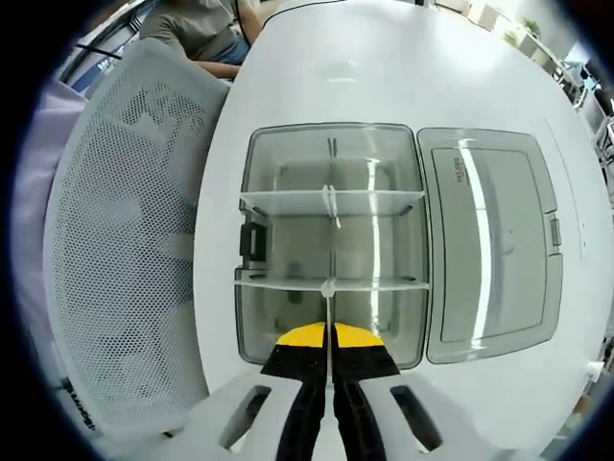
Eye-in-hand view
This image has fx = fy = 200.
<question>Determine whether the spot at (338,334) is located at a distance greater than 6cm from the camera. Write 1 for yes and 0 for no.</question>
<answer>1</answer>
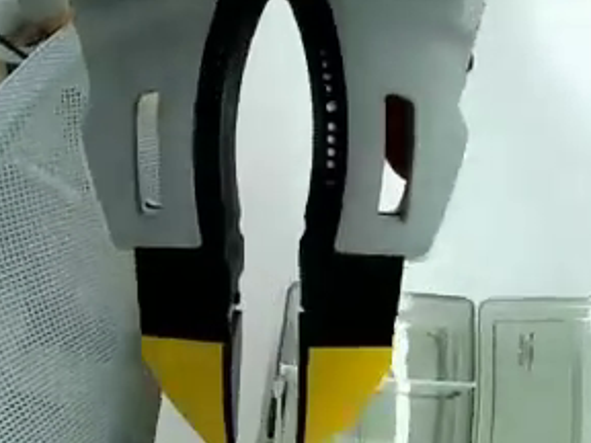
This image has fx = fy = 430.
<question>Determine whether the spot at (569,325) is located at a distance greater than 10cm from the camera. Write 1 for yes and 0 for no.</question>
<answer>1</answer>
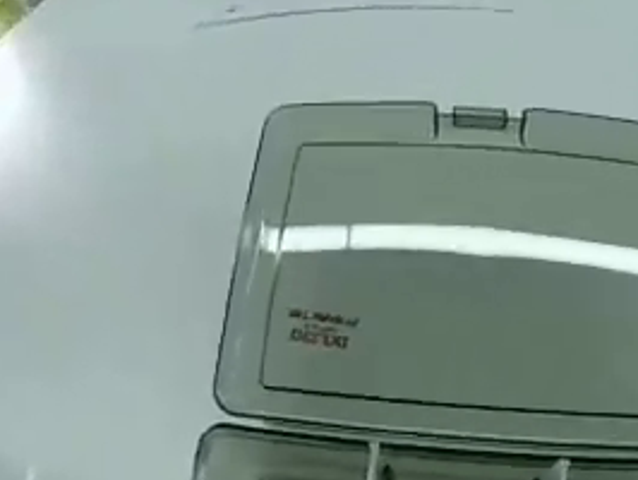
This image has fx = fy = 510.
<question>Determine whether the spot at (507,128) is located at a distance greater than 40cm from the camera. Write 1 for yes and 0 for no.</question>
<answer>0</answer>
